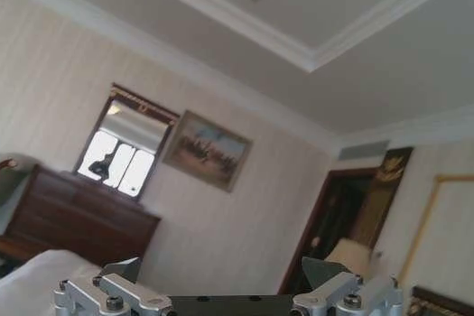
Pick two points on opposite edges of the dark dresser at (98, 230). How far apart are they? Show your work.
Real size ≈ 111.9 cm
Opposite edges: (22, 196), (144, 251)
Apparent size = √((144 - 22)² + (251 - 196)²) = 134 px
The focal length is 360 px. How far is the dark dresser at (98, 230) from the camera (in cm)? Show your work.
Depth = focal length × real size / apparent size = 360 × 111.9 / 134 = 300.6 cm
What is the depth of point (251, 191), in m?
3.876
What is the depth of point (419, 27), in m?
2.046
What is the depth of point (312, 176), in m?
4.031
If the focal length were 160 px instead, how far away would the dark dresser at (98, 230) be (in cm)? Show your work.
Depth = focal length × real size / apparent size = 160 × 111.9 / 134 = 133.6 cm
